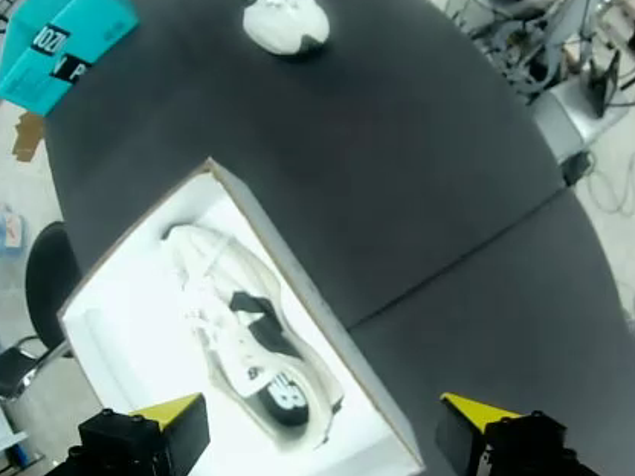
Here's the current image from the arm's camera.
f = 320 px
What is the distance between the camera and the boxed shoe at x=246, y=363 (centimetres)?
That's 28.5 cm.
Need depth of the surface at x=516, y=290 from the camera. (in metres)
It's 0.348 m away.
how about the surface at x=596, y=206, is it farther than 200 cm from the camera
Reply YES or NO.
NO.
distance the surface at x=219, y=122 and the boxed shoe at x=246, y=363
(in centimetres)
Around 31.4 cm, point to point.
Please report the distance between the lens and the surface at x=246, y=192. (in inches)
The surface at x=246, y=192 sits about 14.2 in away.
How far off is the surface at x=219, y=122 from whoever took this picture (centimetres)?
41.2 cm from the camera.
